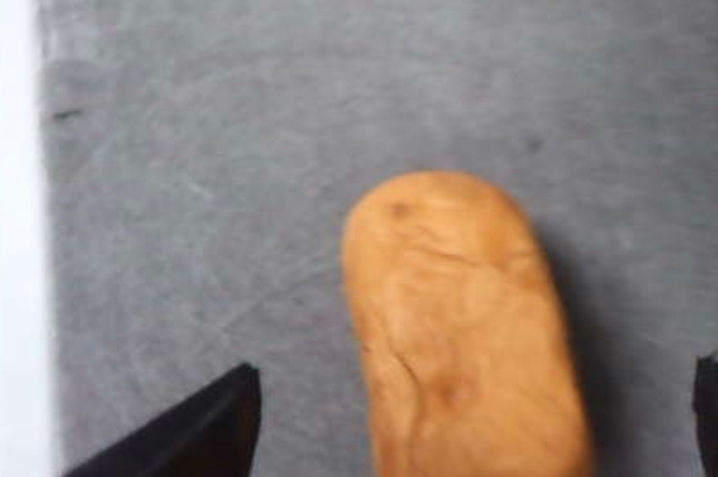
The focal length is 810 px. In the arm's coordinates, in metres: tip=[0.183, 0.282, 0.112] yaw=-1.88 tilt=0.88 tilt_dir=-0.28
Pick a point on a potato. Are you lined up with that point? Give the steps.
Potato: at (464, 368)
Where the gripper would land, going straight down: (486, 453)
Offset right in the picture: about -0.004 m
Offset up in the picture: about 0.016 m
Picture right, in the arm's axes = (cos(yaw), sin(yaw)) = (cos(-1.88), sin(-1.88)) = (-0.304, -0.953)
Picture up, in the arm's axes = (-sin(yaw), cos(yaw)) = (0.953, -0.304)
Move = offset right * picture right + offset up * picture up = -0.004 * (-0.304, -0.953) + 0.016 * (0.953, -0.304) = (0.016, -0.001) m
New position = tip + move = (0.183, 0.282) + (0.016, -0.001) = (0.199, 0.281) m
Distance to move = sqrt(0.016^2 + (-0.001)^2) = 0.016 m
Lined up (within 0.02 m)? 0.016 < 0.02, so yes
